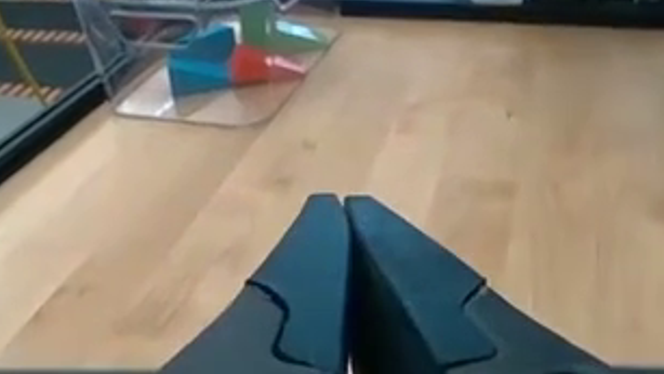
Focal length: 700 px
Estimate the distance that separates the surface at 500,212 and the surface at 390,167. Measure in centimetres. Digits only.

8.5

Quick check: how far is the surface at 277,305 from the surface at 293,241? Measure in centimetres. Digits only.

1.9

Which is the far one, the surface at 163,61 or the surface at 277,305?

surface at 163,61

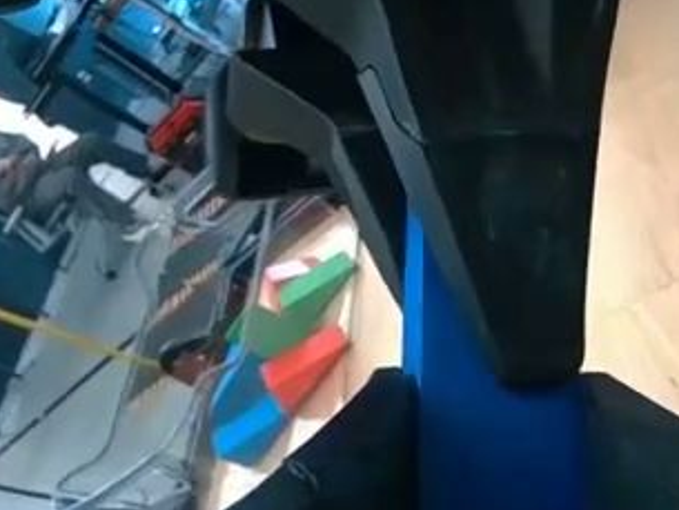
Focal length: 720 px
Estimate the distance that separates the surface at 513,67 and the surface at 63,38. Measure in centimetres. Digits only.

468.0

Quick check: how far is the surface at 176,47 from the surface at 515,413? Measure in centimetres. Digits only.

479.2

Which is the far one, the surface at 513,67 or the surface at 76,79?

surface at 76,79

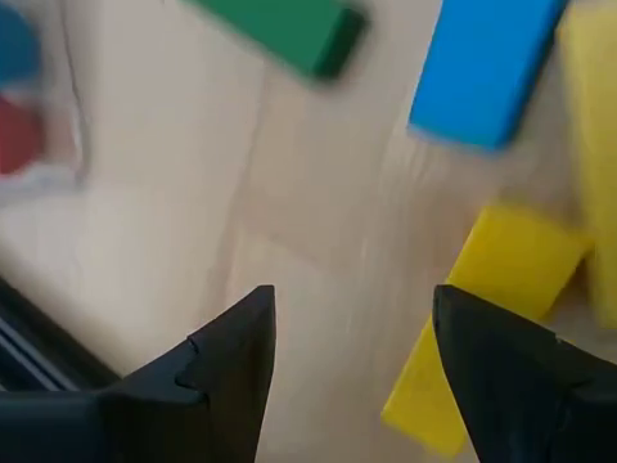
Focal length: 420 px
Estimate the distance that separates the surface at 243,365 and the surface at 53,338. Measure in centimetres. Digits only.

22.4

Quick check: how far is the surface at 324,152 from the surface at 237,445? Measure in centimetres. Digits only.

9.7

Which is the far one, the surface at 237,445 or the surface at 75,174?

surface at 75,174

